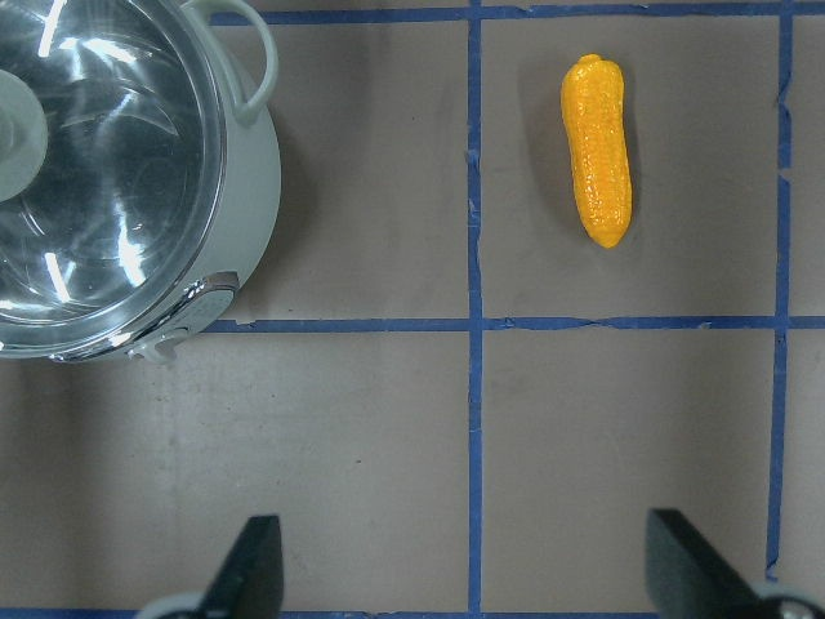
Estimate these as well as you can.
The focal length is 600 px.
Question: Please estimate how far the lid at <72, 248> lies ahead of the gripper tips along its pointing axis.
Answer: 21.3 cm

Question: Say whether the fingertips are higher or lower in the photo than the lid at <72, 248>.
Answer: Lower

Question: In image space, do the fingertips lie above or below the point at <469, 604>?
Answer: Above

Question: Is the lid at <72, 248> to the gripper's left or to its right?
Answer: Left

